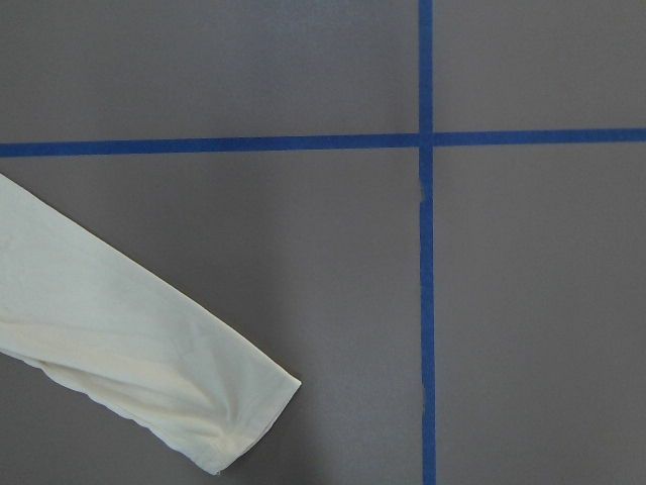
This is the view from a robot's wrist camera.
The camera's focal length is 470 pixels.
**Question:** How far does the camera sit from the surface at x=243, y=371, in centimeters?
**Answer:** 34.7 cm

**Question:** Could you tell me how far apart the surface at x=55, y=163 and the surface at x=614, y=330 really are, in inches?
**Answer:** 17.0 in

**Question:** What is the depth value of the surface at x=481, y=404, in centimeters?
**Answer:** 35.1 cm

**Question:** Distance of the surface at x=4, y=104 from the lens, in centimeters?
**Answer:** 34.2 cm

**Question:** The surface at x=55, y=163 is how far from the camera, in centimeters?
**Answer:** 34.4 cm

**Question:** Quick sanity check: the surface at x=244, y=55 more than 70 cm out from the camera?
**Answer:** No

